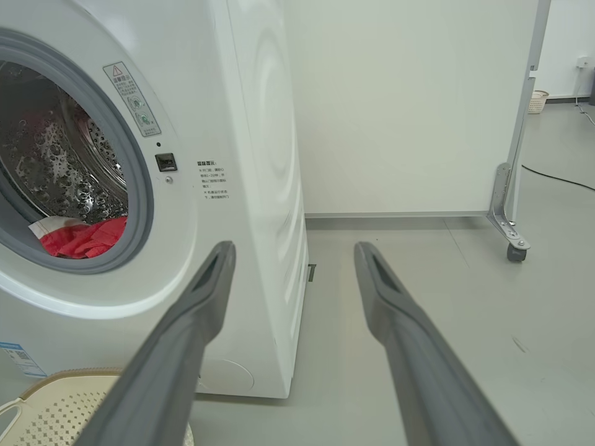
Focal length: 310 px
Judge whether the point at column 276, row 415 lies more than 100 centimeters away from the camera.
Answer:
No.
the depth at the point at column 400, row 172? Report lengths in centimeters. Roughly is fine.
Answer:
Close to 98 centimeters.
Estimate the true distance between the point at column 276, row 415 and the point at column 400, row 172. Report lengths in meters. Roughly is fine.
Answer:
It's about 0.76 meters.
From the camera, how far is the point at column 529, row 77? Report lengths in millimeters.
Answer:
Estimated at 830 millimeters.
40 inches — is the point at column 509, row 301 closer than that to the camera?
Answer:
Yes.
